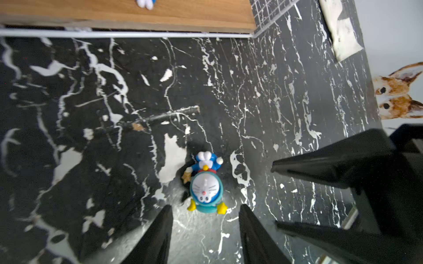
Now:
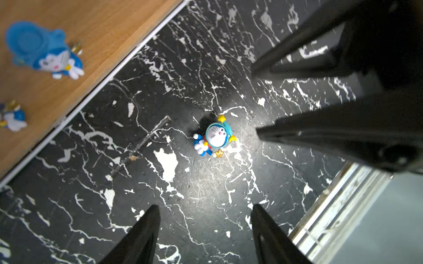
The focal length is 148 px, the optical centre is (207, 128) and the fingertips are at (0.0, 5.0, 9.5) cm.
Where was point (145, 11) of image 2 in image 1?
[225, 15]
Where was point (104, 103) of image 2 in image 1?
[143, 51]
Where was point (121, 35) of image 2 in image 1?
[199, 13]
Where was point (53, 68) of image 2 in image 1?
out of view
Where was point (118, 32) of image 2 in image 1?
[198, 10]
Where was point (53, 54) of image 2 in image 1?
out of view
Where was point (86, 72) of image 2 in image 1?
[153, 10]
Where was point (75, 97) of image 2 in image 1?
[123, 20]
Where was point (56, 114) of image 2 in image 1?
[87, 16]
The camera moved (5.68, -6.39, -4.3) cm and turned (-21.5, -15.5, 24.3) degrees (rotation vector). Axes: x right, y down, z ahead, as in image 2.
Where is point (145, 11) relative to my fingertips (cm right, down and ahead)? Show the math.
Same point in image 1: (225, 15)
Lens distortion: small
With the camera's turn undone = (225, 15) rotated by (21.5, 15.5, -24.3) degrees = (193, -129)
Parallax in y = -129 - 11 = -140 px
Pixels from centre = -129 - 128 = -257 px
Depth = (focal length * move down - pixels from centre * move ahead) / parallax = (148 * (-6.39) - (-257) * (-4.3)) / (-140) = (-945.72 - 1105.1) / (-140) = -2050.82 / (-140) = 14.6 cm
Right of the camera ≈ -6.1 cm
Down from the camera ≈ -10.9 cm
Offset = (right, down, depth) - fingertips = (-6.1, -10.9, 14.6) - (0.0, 5.0, 9.5) = (-6.1, -15.9, 5.1) cm
Between the fingers? no
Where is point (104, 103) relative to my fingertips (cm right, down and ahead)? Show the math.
Same point in image 1: (143, 51)
Lens distortion: small
With the camera's turn undone = (143, 51) rotated by (21.5, 15.5, -24.3) degrees = (134, 12)
Parallax in y = 12 - 103 = -91 px
Pixels from centre = 12 - 128 = -116 px
Depth = (focal length * move down - pixels from centre * move ahead) / parallax = (148 * (-6.39) - (-116) * (-4.3)) / (-91) = (-945.72 - 498.8) / (-91) = -1444.52 / (-91) = 15.9 cm
Right of the camera ≈ -11.1 cm
Down from the camera ≈ -2.5 cm
Offset = (right, down, depth) - fingertips = (-11.1, -2.5, 15.9) - (0.0, 5.0, 9.5) = (-11.1, -7.5, 6.4) cm
Between the fingers? no
